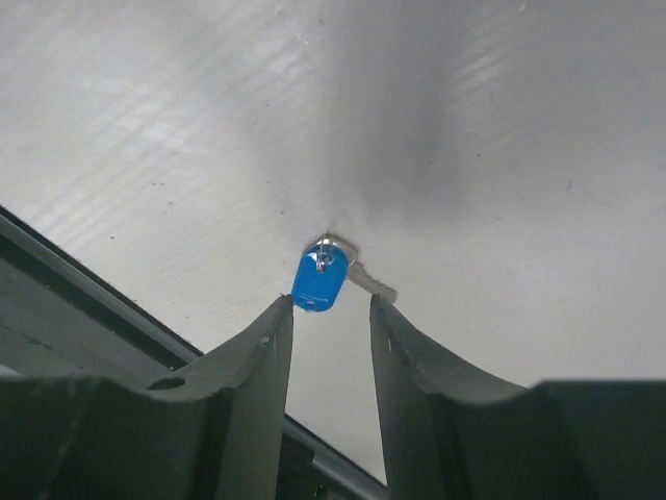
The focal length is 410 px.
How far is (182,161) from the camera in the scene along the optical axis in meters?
0.161

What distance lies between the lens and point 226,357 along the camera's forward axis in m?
0.087

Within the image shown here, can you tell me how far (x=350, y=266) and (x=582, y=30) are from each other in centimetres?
11.9

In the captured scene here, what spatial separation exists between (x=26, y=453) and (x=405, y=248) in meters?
0.159

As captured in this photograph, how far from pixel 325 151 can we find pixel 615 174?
0.102m

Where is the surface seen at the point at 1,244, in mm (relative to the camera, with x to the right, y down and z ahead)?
(-178, -6, 215)

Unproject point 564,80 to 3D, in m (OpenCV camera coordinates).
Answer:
(0.069, -0.052, 0.121)

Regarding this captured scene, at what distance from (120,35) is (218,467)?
133mm

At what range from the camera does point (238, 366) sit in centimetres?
8.2

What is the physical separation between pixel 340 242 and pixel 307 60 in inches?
3.05

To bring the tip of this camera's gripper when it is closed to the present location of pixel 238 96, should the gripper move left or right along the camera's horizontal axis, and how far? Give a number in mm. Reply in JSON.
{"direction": "left", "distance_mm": 31}

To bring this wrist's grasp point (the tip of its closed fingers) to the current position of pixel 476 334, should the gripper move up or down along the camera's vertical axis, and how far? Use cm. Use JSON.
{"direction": "down", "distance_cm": 2.5}

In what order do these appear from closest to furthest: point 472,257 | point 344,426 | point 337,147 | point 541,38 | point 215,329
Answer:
1. point 541,38
2. point 337,147
3. point 472,257
4. point 215,329
5. point 344,426

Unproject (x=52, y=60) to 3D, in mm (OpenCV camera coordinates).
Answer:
(-97, -67, 138)

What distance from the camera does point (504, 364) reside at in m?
0.232

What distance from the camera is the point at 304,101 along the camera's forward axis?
137 mm

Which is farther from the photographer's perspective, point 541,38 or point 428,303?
point 428,303

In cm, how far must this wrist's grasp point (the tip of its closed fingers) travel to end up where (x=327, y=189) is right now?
4.5

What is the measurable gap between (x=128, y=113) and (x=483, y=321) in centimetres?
18.4

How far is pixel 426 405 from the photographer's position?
61 millimetres

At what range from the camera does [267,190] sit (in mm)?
165

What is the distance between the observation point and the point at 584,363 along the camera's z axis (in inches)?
8.72

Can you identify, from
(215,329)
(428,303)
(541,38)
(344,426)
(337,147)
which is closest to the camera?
(541,38)

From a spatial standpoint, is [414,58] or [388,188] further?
[388,188]

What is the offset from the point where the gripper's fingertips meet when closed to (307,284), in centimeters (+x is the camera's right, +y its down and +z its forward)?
(-1.1, -0.4, 4.0)

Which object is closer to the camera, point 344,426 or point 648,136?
point 648,136

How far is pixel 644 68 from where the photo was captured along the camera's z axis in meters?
0.116
